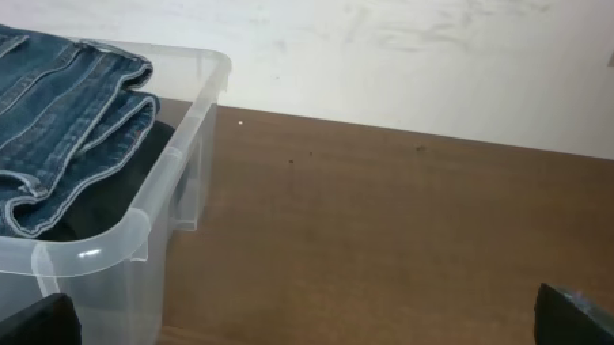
For the fingers to line up with the black garment at (x=97, y=209), the hand should shift 11.1 cm left.
With the gripper as reference, the blue garment at (x=7, y=117) sits to the left.
The camera is separated from the blue garment at (x=7, y=117) by 27.8 cm.
